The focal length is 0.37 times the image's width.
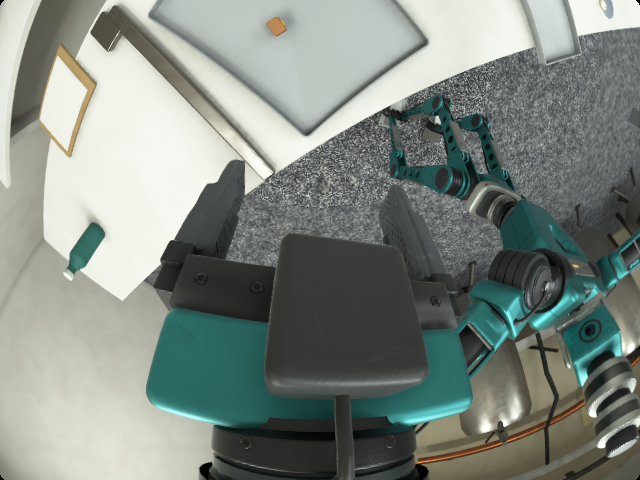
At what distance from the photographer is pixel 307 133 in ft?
1.40

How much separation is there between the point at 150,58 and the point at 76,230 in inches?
31.77

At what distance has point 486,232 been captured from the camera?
1786 mm

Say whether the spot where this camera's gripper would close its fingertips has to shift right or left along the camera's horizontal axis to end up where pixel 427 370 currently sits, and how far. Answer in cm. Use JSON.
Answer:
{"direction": "right", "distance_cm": 2.3}

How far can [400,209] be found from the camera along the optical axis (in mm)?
132

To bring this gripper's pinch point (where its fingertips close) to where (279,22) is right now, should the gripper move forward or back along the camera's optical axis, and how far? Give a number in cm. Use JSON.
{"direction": "forward", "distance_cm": 10.1}

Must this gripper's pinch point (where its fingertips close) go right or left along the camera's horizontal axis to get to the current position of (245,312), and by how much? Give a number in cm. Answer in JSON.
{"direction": "left", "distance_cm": 1.8}

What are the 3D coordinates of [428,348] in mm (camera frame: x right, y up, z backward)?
(33, -33, -63)

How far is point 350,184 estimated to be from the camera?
4.910 feet

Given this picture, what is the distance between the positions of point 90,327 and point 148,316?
77.1 centimetres

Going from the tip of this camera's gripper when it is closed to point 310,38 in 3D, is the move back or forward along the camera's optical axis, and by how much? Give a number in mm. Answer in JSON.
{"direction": "forward", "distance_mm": 147}

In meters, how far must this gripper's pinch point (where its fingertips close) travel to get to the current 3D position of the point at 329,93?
0.32

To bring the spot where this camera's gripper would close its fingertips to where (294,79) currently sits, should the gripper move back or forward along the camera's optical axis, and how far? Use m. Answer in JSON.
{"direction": "forward", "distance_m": 0.201}

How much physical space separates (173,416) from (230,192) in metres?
3.14

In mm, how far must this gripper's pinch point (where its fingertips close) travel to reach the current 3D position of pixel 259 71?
340

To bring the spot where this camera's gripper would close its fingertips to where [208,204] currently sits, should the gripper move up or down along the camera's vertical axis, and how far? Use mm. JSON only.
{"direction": "down", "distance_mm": 17}

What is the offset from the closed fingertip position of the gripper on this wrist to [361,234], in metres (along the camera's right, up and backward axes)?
(0.320, 0.008, -1.657)

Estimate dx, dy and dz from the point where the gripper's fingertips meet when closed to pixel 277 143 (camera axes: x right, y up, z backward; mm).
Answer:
(-84, 161, -297)

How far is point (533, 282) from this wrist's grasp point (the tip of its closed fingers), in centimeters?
32.1

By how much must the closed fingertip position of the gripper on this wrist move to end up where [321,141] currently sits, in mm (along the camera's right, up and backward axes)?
(5, 163, -296)
